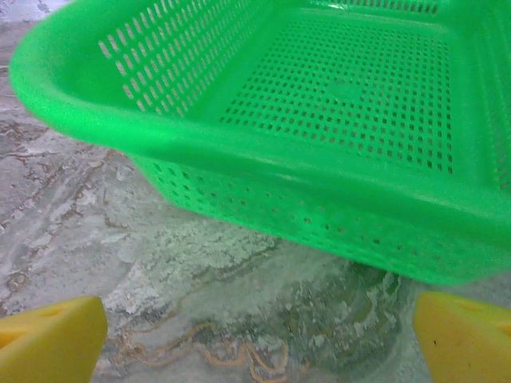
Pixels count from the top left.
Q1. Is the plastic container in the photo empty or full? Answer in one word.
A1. Empty

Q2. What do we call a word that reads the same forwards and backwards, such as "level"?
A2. A word that reads the same in both directions is called a palindrome.

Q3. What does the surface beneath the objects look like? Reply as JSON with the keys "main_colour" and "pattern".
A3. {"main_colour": "grey", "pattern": "marbled"}

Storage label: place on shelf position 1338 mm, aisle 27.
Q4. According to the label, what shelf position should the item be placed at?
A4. The item should be placed at shelf position 1338 mm.

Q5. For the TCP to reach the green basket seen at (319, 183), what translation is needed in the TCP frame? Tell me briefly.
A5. 1.6cm right, 3.8cm up and 0.7cm forward in the hand's frame.

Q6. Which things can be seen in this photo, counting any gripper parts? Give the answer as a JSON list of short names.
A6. ["green plastic basket", "yellow gripper fingers", "grey marbled surface"]

